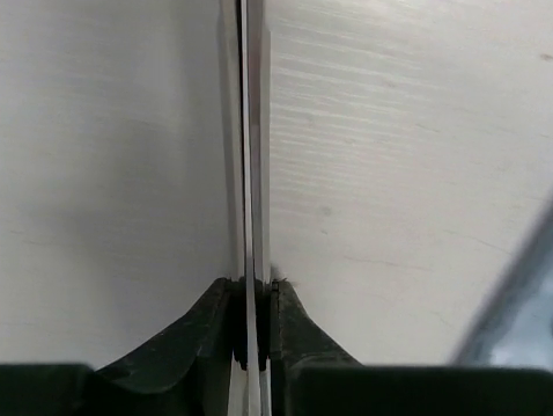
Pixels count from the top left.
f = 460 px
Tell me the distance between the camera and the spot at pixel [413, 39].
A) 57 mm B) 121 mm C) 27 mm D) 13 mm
B

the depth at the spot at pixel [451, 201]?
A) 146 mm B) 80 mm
A

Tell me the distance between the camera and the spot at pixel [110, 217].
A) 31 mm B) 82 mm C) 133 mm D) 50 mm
C

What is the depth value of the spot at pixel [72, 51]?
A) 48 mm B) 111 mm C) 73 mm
B

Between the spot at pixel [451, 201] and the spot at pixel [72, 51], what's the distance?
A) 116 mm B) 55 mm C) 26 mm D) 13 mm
A

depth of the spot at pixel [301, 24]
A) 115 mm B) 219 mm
A

